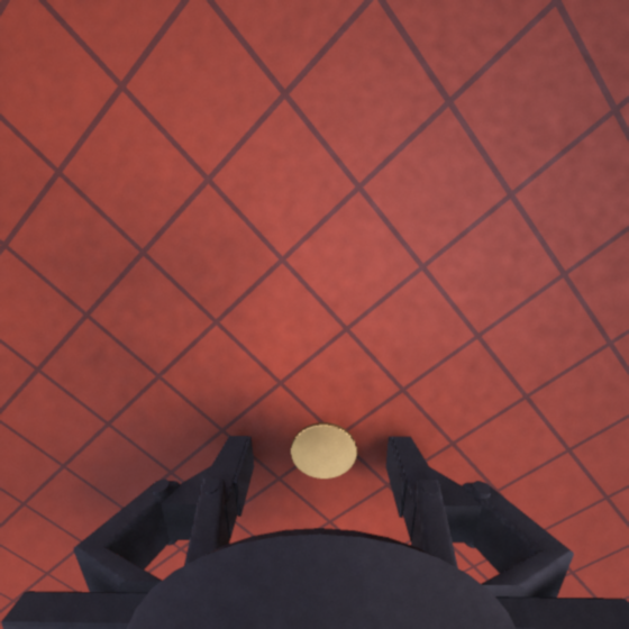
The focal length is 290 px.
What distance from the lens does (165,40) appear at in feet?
0.248

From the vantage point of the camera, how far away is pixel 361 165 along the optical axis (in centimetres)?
8.3

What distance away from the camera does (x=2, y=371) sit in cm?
10.7

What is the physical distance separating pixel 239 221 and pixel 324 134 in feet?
0.113

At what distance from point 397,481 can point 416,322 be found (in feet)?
0.174

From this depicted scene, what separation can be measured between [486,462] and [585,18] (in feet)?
0.451

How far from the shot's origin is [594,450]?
111 millimetres

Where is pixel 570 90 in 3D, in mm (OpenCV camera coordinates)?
(67, -59, 77)

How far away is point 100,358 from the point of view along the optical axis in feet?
0.342

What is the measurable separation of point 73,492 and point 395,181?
0.571 feet

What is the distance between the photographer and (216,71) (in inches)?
3.05

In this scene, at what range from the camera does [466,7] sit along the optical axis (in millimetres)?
72

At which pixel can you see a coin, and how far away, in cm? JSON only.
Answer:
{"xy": [324, 450], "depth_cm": 11.2}

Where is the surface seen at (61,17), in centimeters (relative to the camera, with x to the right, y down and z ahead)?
(-6.5, -7.6, 7.5)

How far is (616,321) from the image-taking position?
0.096m

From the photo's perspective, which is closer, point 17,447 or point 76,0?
point 76,0
